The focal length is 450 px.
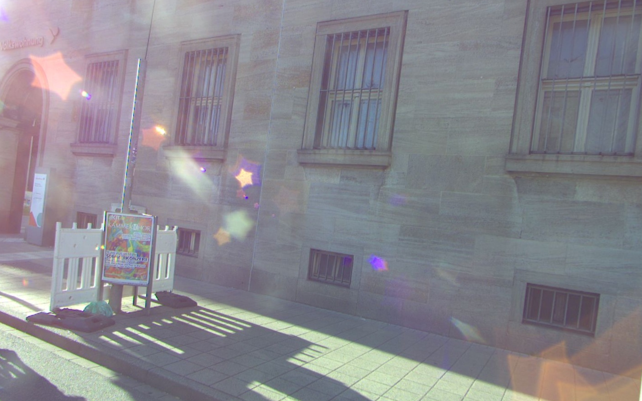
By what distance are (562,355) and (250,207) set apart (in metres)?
5.41

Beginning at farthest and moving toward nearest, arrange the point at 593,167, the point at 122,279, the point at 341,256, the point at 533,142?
the point at 341,256, the point at 533,142, the point at 593,167, the point at 122,279

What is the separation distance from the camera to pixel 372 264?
719 centimetres

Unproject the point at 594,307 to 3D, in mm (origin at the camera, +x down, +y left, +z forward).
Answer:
(1330, -3477, 5945)

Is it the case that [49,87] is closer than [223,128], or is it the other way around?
[223,128]

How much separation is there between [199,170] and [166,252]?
2.74m

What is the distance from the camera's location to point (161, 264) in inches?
263

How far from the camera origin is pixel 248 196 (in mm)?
8441

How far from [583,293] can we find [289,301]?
436cm

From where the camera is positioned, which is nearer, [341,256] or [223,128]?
[341,256]

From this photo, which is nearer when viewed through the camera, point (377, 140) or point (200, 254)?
point (377, 140)

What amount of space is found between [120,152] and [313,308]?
606 cm

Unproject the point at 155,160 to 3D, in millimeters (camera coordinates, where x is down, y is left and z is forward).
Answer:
(-855, 3670, 9770)

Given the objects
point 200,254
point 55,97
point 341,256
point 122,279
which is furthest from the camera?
point 55,97

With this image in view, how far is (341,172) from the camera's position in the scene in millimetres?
7640

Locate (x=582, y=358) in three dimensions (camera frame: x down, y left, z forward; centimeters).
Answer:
(192, -327, 580)

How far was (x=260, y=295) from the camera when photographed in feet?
26.4

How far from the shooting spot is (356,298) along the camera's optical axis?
23.8ft

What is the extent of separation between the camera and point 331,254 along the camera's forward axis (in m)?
7.65

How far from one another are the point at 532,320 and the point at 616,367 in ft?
3.35

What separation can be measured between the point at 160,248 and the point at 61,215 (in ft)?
20.7

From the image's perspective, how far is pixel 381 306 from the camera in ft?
23.1

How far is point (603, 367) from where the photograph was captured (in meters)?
5.67
